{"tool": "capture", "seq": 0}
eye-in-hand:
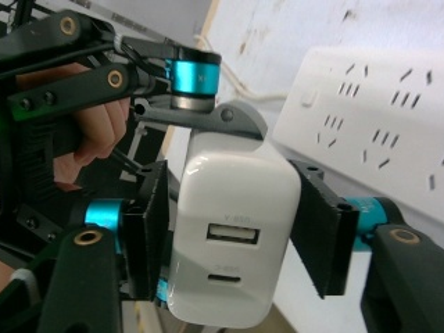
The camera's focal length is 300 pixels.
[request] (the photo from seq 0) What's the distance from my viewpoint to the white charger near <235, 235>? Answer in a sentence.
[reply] The distance between the lens and the white charger near <235, 235> is 7.0 cm.
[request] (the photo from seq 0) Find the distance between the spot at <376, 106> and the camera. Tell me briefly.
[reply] The depth of the spot at <376, 106> is 20.2 cm.
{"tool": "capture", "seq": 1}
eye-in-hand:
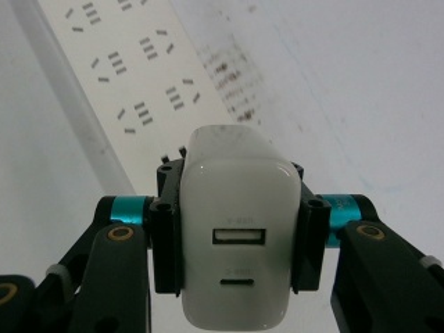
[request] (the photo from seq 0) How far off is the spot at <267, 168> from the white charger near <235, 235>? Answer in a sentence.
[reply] The spot at <267, 168> lies at a distance from the white charger near <235, 235> of about 1.7 cm.
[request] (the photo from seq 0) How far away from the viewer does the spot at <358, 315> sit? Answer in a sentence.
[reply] The spot at <358, 315> appears at a camera distance of 21.0 cm.
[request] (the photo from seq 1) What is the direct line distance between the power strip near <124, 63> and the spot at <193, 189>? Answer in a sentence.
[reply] Measured in 3D, the distance from the power strip near <124, 63> to the spot at <193, 189> is 17.1 cm.
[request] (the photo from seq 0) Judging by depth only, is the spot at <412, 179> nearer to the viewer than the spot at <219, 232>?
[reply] No.
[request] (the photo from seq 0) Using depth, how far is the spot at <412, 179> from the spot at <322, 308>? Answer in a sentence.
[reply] The estimated distance from the spot at <322, 308> to the spot at <412, 179> is 11.9 cm.
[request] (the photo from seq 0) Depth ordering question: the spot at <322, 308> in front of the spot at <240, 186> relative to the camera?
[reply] No.
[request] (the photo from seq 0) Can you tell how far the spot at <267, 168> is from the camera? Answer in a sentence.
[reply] Looking through the camera, the spot at <267, 168> is about 6.6 cm away.
